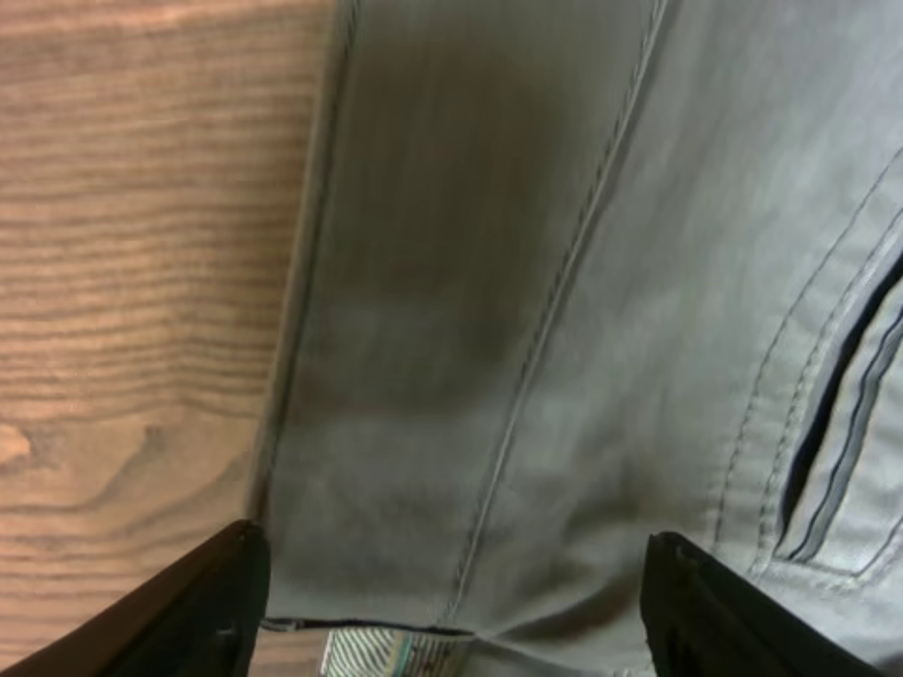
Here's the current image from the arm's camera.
left-right and up-down from the gripper axis to the grey cloth located at column 651, row 194: Right: 0.040 m; up: 0.044 m
approach-axis distance from the jaw tips to the grey cloth located at column 651, row 194: 0.053 m
